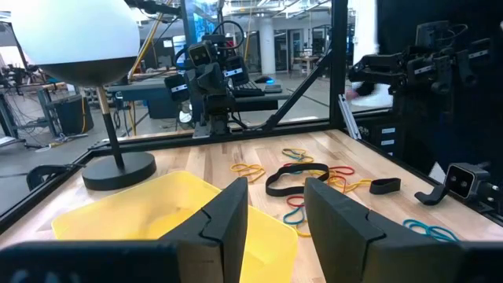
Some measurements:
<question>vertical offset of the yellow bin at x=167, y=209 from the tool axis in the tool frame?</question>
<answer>Down 15.8 centimetres</answer>
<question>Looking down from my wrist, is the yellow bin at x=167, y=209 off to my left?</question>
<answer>Yes</answer>
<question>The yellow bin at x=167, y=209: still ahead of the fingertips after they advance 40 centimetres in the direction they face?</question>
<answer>No</answer>
